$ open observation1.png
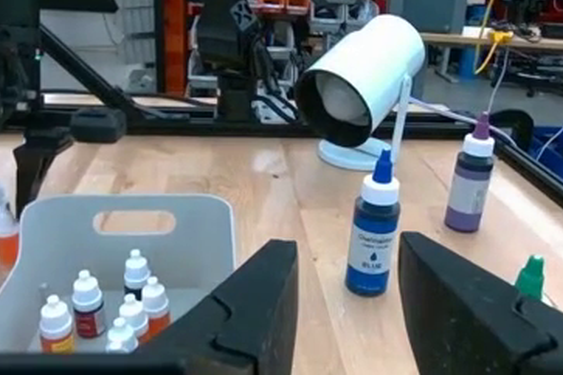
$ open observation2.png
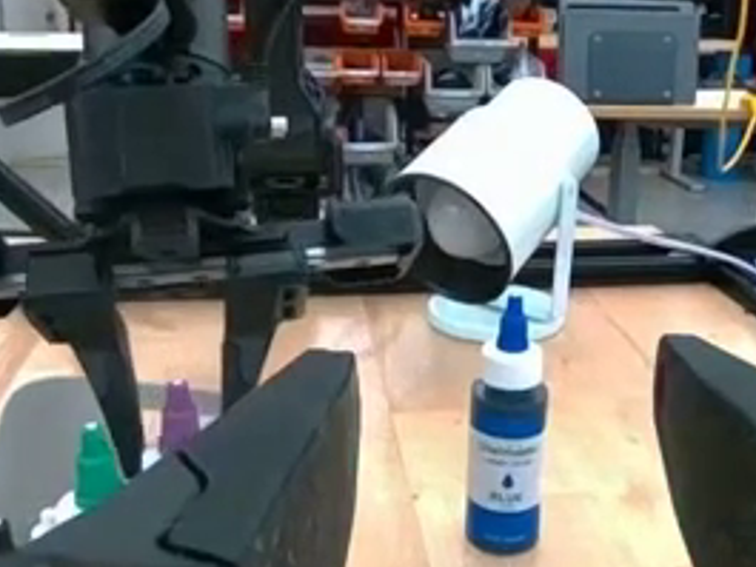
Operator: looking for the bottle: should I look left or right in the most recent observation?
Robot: Right.
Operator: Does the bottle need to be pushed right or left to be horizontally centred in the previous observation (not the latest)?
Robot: Left.
